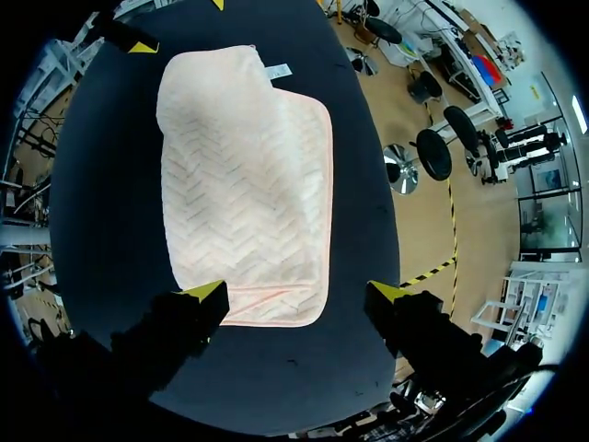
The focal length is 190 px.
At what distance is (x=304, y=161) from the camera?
0.806ft

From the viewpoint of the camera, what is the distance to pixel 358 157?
10.75 inches

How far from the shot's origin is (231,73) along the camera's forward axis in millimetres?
196

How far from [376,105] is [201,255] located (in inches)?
61.48

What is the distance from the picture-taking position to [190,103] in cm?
18.6

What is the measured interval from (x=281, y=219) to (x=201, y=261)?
4.00 inches

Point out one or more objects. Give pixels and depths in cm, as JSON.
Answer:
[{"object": "towel", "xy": [244, 184], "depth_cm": 20.6}]

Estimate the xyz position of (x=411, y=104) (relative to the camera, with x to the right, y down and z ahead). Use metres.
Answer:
(1.042, -1.045, 1.341)

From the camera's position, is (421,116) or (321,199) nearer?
(321,199)

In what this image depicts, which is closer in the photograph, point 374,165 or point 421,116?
point 374,165

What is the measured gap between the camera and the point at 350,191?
0.266m

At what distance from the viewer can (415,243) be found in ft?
4.006

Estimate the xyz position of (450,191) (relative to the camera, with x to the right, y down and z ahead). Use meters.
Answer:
(1.386, -0.245, 1.365)

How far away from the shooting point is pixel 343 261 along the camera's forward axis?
0.258 meters

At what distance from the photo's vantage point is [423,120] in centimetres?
135.8

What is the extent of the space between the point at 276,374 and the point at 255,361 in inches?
1.71

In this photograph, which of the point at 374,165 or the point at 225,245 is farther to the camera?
the point at 374,165

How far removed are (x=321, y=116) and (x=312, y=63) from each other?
13.6 cm
